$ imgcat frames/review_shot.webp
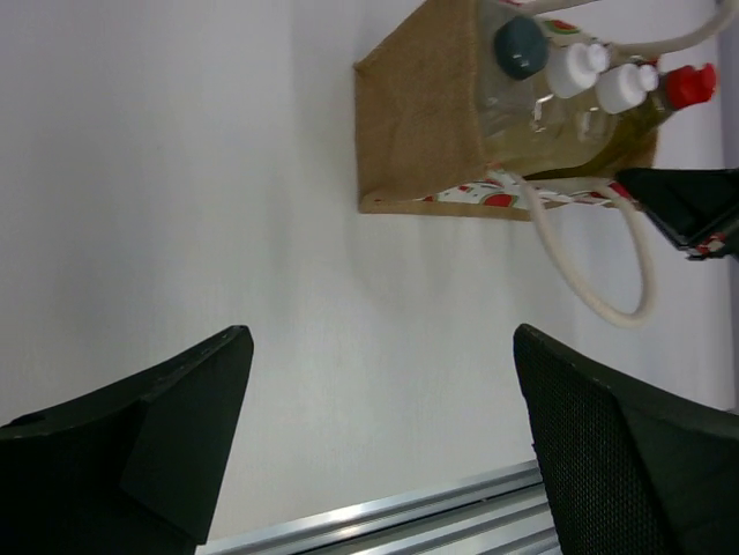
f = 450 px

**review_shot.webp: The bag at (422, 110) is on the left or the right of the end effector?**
right

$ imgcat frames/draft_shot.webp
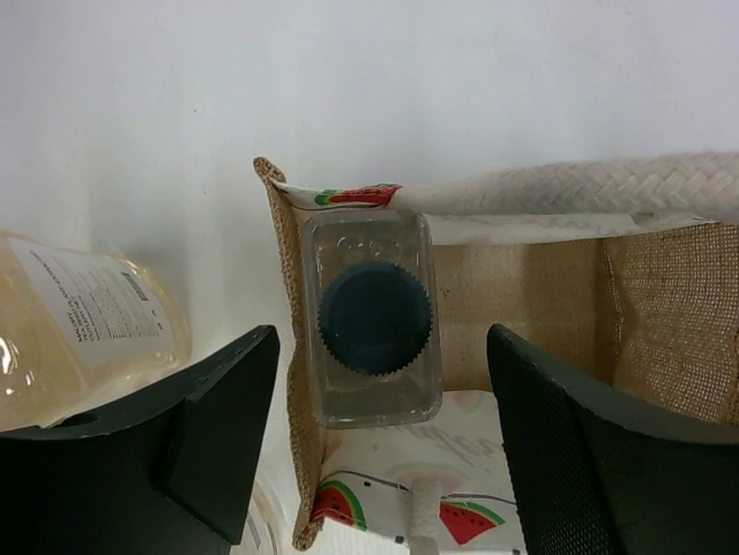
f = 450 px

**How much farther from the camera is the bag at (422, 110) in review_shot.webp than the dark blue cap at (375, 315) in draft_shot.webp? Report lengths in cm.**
19.1cm

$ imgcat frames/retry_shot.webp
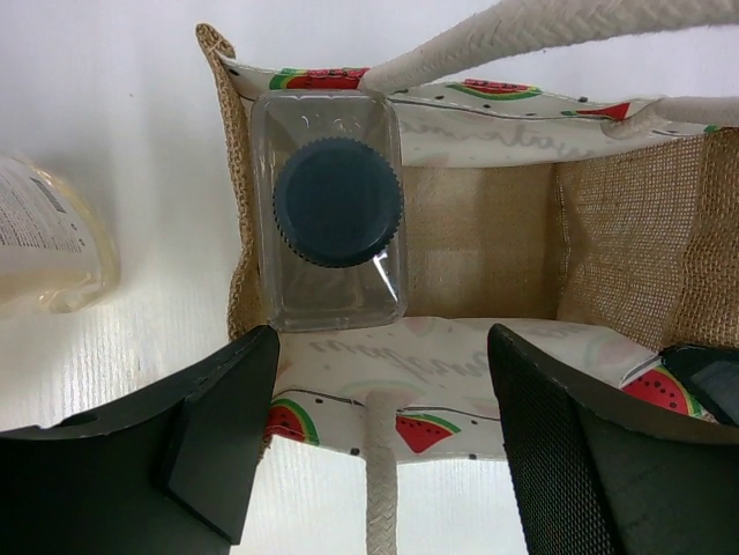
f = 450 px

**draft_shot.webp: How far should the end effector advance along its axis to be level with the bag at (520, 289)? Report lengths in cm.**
11.7cm

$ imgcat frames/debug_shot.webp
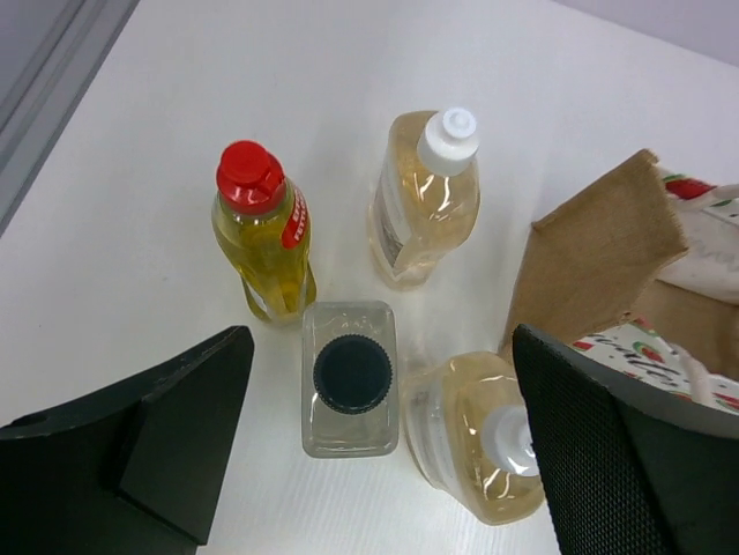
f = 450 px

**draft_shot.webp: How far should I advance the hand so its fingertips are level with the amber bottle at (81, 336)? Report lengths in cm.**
2.1cm

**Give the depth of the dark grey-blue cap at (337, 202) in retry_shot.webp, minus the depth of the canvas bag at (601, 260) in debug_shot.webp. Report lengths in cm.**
-18.7cm

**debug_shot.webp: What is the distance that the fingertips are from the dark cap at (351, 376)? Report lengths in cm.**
5.5cm

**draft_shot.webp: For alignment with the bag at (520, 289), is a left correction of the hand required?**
no

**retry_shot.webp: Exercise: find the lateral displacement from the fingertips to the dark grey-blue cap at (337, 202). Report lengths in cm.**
left 1.1cm

